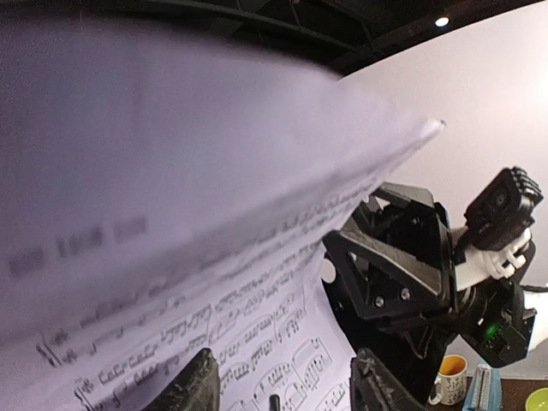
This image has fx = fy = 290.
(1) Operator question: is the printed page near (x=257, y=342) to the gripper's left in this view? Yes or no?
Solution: yes
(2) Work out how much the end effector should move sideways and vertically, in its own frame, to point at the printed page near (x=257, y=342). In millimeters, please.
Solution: left: 17 millimetres, down: 54 millimetres
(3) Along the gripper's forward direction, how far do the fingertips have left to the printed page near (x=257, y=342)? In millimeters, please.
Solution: 55 millimetres
